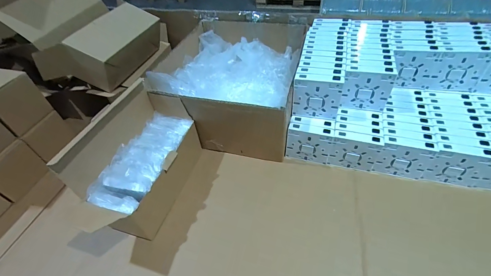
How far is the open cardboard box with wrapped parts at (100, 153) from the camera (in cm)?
46.2
